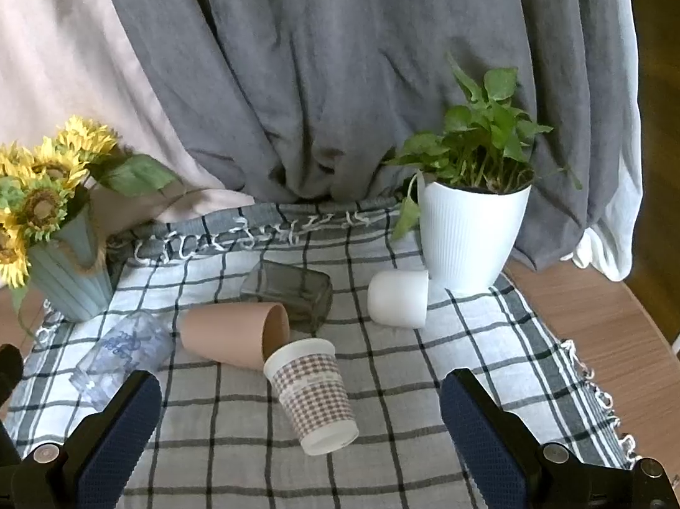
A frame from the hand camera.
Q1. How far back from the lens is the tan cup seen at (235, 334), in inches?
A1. 14.9

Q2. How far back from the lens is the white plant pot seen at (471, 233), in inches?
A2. 15.4

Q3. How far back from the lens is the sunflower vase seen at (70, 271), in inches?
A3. 17.7

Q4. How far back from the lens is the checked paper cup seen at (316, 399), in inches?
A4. 12.3

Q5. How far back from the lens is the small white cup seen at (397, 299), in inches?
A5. 16.2

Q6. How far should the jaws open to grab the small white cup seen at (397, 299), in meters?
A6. 0.068

